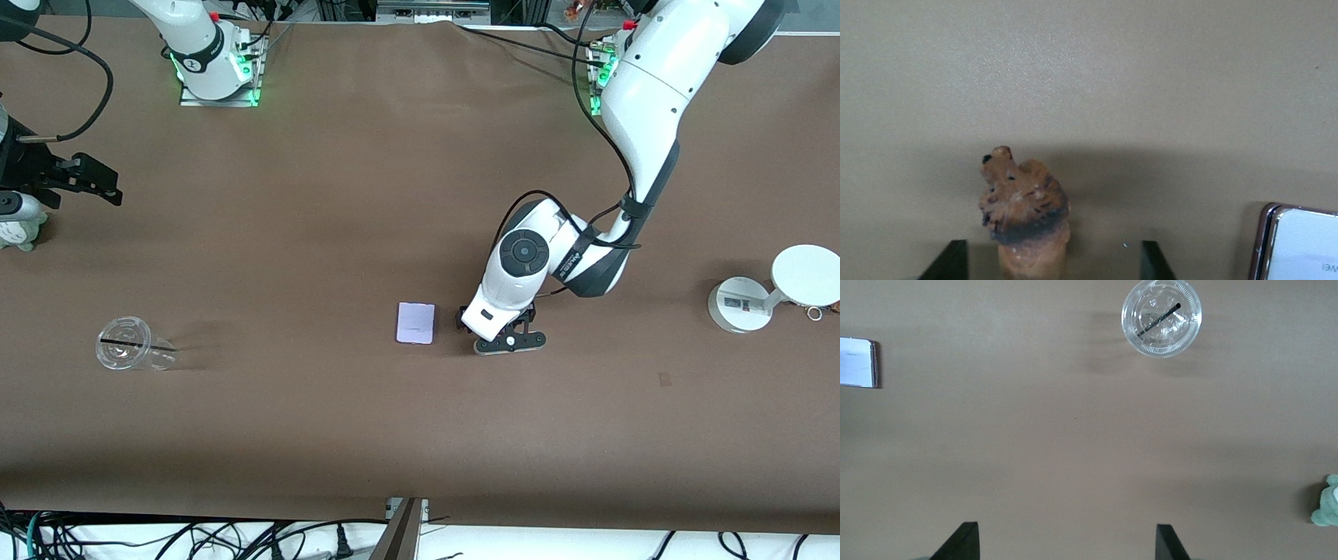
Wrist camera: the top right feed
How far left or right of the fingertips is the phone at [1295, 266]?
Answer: 13.7 centimetres to the right
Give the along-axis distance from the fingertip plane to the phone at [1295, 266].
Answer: 1.7 centimetres
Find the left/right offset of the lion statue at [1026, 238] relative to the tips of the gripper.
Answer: 0.8 centimetres to the left
